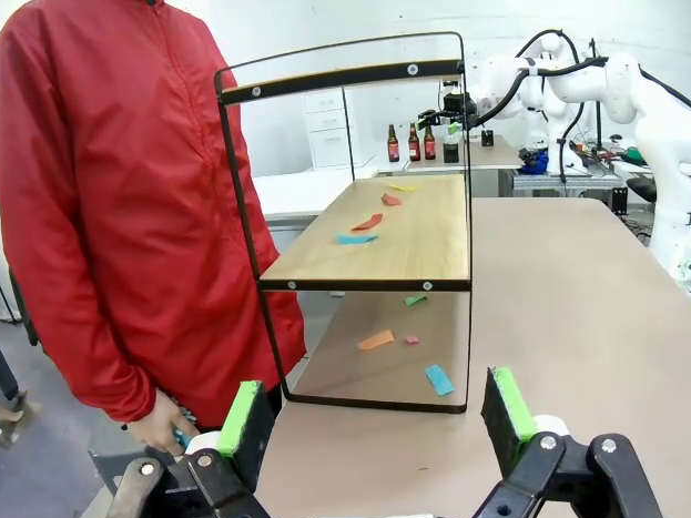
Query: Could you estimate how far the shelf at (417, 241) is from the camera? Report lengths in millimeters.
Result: 422
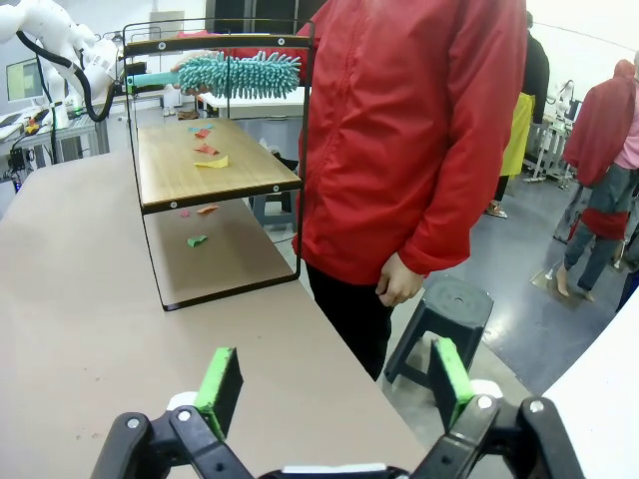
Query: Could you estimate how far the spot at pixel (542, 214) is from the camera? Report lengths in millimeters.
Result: 2683
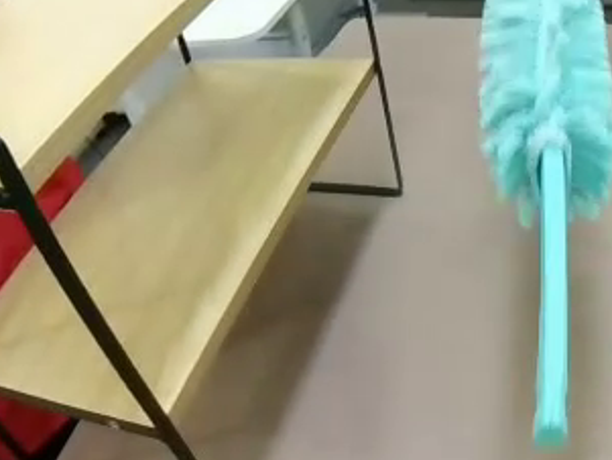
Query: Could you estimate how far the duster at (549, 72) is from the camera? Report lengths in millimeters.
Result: 338
